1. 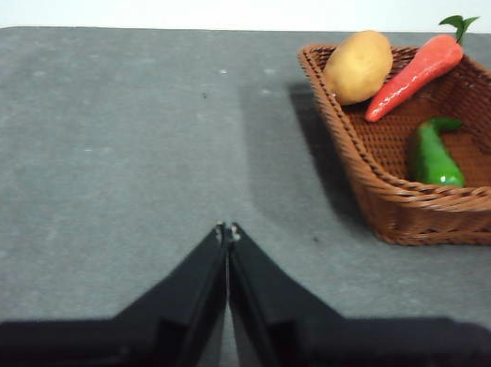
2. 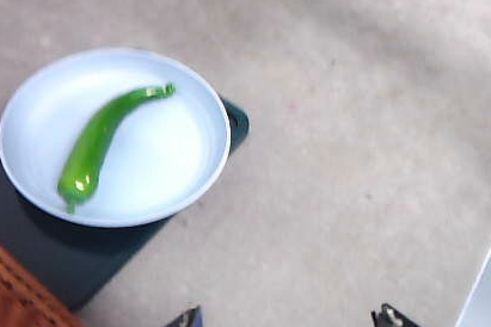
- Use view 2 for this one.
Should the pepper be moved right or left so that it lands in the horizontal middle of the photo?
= right
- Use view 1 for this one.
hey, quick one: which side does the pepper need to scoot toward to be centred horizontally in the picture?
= left
